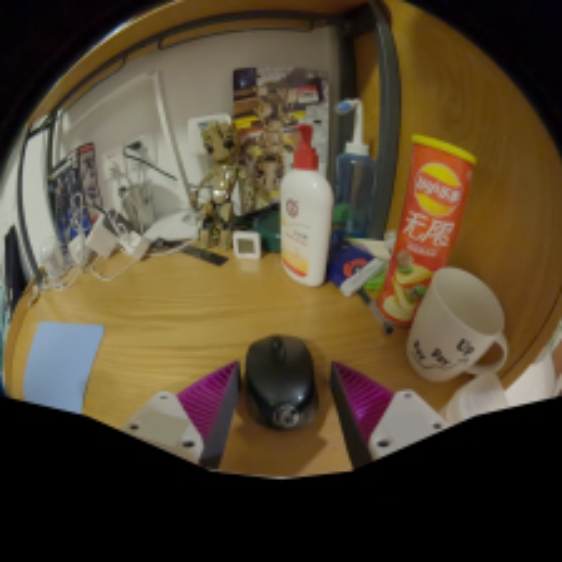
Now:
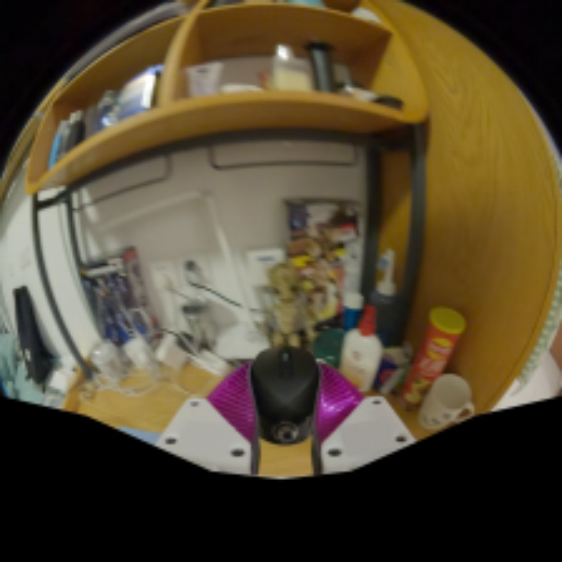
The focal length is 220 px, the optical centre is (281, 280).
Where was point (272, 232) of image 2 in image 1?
[222, 102]
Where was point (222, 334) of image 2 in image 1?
[159, 221]
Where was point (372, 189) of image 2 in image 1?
[343, 65]
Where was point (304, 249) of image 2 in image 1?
[252, 109]
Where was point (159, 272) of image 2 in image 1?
[109, 160]
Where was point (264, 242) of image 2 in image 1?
[213, 113]
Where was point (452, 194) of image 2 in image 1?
[421, 43]
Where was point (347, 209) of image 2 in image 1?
[308, 72]
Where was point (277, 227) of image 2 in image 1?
[228, 97]
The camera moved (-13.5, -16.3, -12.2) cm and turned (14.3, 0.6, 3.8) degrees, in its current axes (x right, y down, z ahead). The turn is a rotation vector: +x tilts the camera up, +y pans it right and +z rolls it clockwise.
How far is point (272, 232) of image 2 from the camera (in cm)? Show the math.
Same point in image 1: (222, 102)
Lens distortion: too large to triangulate
Estimated depth ~ 56.1 cm
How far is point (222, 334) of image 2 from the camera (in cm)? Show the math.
Same point in image 1: (159, 221)
Lens distortion: too large to triangulate
Estimated depth ~ 59.8 cm
